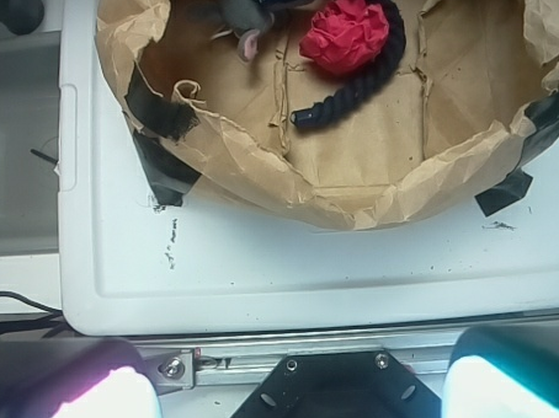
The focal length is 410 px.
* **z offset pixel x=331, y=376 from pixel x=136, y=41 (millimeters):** 76
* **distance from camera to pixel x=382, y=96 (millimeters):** 302
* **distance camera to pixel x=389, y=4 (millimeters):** 294
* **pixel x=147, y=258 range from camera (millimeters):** 292
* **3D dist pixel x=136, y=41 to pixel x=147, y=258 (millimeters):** 160
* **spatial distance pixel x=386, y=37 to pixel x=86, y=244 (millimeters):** 253
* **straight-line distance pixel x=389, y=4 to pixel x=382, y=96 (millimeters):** 67
